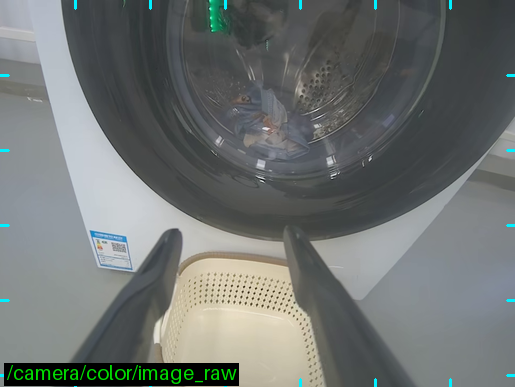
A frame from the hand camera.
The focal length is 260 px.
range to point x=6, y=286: 42.2 cm
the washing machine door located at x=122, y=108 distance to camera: 28.0 cm
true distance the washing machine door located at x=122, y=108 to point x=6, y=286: 41.5 cm
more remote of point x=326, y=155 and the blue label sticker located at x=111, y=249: the blue label sticker located at x=111, y=249
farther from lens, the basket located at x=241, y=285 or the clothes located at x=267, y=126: the basket
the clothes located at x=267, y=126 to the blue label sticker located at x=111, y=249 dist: 35.8 cm
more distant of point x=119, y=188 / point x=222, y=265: point x=222, y=265
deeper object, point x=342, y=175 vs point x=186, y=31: point x=342, y=175
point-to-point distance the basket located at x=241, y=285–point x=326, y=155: 28.3 cm
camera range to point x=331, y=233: 38.2 cm
